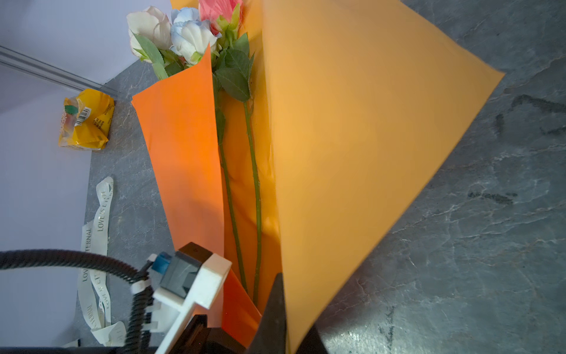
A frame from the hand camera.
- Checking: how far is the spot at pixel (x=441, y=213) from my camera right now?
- roughly 17.3 cm
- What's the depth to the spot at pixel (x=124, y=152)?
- roughly 48.1 cm
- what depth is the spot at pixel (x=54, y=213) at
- roughly 51.9 cm
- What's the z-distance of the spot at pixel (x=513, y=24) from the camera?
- roughly 16.4 cm
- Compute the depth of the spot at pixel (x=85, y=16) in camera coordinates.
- roughly 42.0 cm
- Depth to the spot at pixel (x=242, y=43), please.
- roughly 29.6 cm
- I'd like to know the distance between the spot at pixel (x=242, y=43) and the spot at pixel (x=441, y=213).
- roughly 31.6 cm
